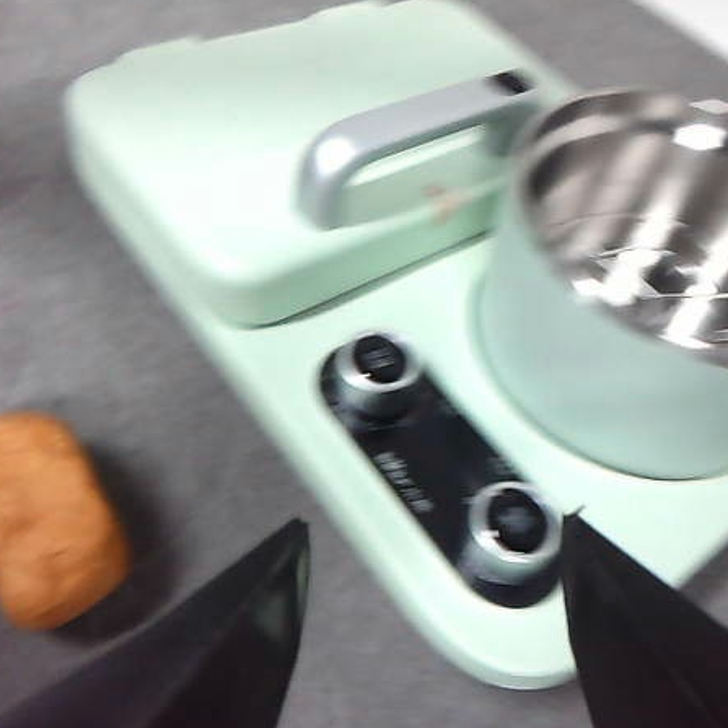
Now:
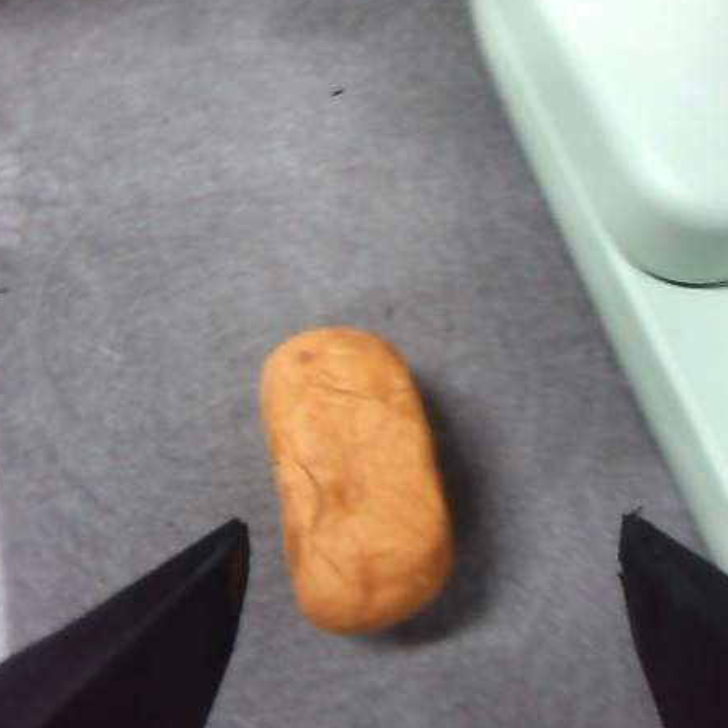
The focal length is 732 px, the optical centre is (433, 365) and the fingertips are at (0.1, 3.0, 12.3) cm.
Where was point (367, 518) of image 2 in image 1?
[44, 531]
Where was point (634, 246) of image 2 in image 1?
[224, 309]
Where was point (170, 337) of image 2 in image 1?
out of view
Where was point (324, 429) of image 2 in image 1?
out of view
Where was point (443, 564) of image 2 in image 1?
[116, 552]
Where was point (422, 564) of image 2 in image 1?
[95, 552]
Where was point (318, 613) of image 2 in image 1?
[16, 608]
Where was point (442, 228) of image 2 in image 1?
[93, 335]
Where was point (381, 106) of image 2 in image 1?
[28, 255]
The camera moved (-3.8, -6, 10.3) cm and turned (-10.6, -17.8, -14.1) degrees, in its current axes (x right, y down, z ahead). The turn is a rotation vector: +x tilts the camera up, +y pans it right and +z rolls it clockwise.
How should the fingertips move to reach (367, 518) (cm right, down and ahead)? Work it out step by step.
Same point in image 1: (44, 531)
Lens distortion: small
With the camera's turn undone = (44, 531) rotated by (10.6, 17.8, 14.1) degrees = (294, 322)
Shift in y = 322 - 518 = -196 px
Pixels from centre = 322 - 365 = -43 px
Depth = (focal length * move down - pixels from centre * move ahead) / shift = (732 * (-6) - (-43) * 10.3) / (-196) = (-4392 - (-442.9)) / (-196) = -3949.1 / (-196) = 20.1 cm
Right of the camera = (x - centre x) * depth / focal length = (367 - 433) * 20.1 / 732 = -1.8 cm
Down from the camera = (y - centre y) * depth / focal length = (518 - 365) * 20.1 / 732 = 4.2 cm
From the fingertips = (right, down, depth) - fingertips = (-1.8, 4.2, 20.1) - (0.1, 3.0, 12.3) = (-1.9, 1.2, 7.8) cm
Between the fingers? no
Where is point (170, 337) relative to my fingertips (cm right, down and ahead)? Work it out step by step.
Same point in image 1: out of view, so can't triangulate
Estimated depth ~ 26.9 cm
Right of the camera = (x - centre x) * depth / focal length = (170 - 433) * 26.9 / 732 = -9.7 cm
Down from the camera = (y - centre y) * depth / focal length = (337 - 365) * 26.9 / 732 = -1.0 cm
From the fingertips = (right, down, depth) - fingertips = (-9.7, -1.0, 26.9) - (0.1, 3.0, 12.3) = (-9.8, -4.0, 14.6) cm
Between the fingers? no
